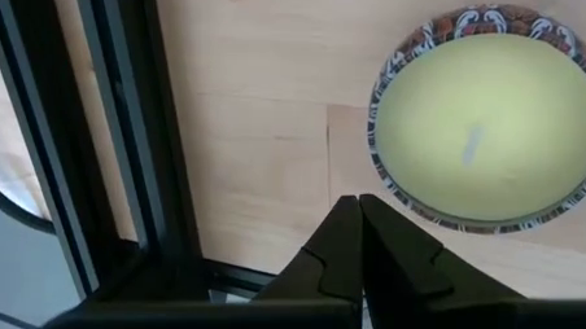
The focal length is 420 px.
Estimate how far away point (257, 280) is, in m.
0.214
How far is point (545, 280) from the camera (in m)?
0.159
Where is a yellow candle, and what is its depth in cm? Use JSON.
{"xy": [489, 115], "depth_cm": 10.6}
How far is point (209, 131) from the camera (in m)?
0.192
